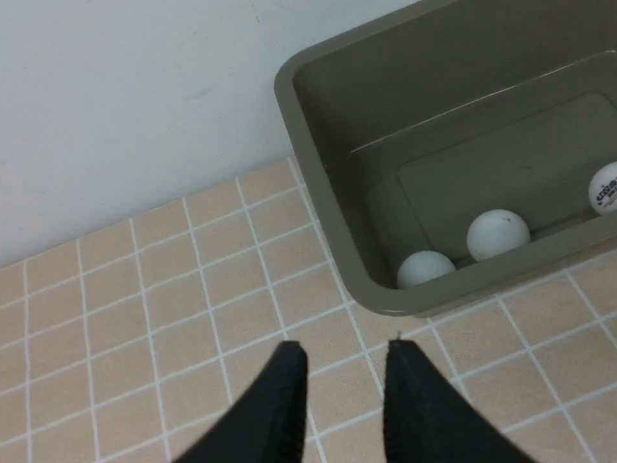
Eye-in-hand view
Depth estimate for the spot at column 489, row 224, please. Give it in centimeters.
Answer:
36.7
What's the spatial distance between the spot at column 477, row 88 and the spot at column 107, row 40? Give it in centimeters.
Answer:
27.9
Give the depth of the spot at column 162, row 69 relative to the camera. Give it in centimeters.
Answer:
41.0
